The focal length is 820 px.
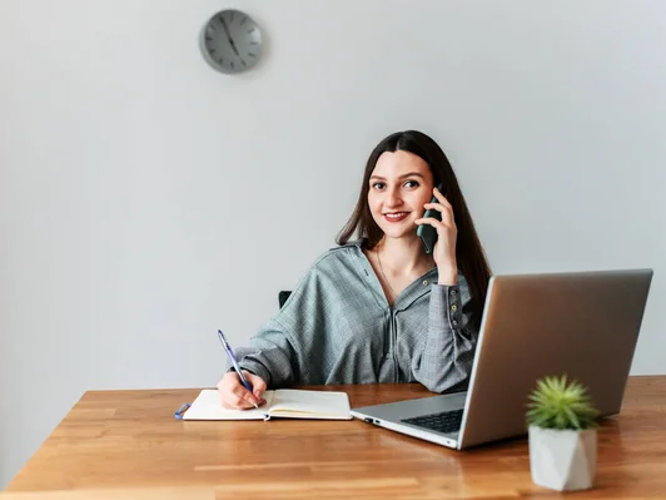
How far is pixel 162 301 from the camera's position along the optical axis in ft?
10.5

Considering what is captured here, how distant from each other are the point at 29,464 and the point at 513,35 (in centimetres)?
270

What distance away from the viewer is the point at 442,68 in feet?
10.9

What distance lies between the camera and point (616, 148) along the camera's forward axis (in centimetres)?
347

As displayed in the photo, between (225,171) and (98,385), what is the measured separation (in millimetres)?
967

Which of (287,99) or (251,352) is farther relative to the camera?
(287,99)

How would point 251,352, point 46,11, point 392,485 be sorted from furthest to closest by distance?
point 46,11, point 251,352, point 392,485

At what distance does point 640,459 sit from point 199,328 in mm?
2136

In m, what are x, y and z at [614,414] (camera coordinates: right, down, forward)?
(0.56, 0.33, 1.63)

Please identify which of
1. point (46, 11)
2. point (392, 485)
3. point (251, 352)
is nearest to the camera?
point (392, 485)

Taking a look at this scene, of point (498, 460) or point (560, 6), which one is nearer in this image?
point (498, 460)

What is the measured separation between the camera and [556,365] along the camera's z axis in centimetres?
142

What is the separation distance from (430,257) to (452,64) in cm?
136

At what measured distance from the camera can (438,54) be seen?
10.9 ft

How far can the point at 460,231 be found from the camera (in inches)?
87.1

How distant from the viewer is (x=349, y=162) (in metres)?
3.28

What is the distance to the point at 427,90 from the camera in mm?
3318

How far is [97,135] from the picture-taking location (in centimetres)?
312

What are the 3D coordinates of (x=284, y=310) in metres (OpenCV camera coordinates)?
(-0.13, 0.16, 2.17)

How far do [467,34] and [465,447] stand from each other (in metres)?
2.34

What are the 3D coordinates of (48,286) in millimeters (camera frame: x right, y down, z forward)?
(-1088, 139, 3117)

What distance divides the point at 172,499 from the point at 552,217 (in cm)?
261
